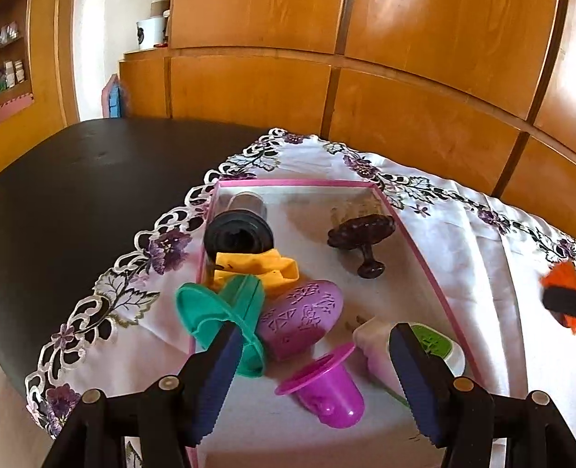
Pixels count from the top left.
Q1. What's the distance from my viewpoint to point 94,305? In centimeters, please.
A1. 20.7 centimetres

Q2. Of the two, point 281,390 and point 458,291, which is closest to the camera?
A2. point 281,390

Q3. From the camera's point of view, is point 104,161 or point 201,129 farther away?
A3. point 201,129

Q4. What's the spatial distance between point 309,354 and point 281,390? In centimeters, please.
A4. 5.1 centimetres

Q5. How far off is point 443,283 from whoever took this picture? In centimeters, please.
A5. 25.6 centimetres

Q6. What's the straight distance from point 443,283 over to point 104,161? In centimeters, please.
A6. 55.1 centimetres

